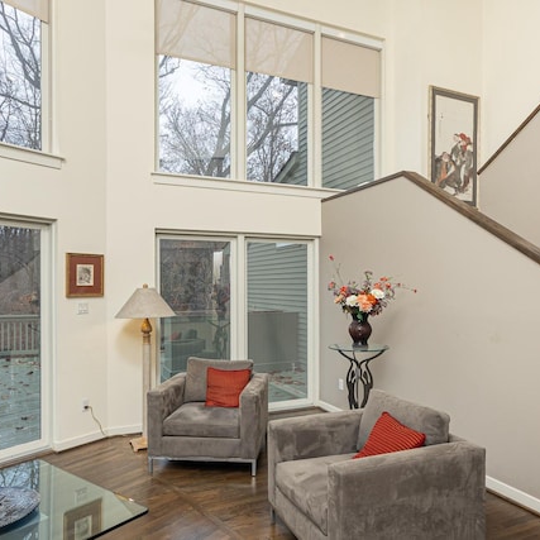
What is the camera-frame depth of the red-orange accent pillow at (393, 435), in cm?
240.0
